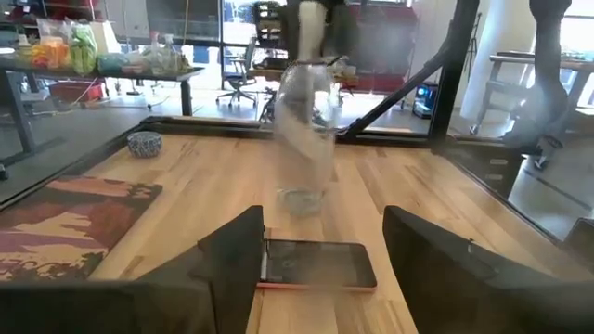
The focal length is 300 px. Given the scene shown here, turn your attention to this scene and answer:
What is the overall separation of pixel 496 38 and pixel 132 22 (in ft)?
10.76

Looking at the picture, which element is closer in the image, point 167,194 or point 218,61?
point 167,194

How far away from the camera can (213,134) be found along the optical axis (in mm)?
777

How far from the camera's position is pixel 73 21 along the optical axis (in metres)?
2.02

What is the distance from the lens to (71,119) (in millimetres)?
3288

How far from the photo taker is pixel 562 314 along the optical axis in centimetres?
4.4

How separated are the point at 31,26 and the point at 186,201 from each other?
2.82m

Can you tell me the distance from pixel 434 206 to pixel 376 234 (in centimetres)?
14.1

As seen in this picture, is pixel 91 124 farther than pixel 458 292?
Yes

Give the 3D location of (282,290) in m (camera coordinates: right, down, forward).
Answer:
(-0.017, 0.122, 0.303)

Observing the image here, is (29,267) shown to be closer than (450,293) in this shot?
No

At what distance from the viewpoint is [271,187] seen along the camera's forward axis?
0.52 m

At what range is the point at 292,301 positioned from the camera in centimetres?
29.2

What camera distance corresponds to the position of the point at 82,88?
3995 mm

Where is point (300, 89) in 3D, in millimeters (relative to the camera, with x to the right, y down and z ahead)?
(1, -91, 338)

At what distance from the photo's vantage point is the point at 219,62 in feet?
10.15

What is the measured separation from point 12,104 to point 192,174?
3.35 metres
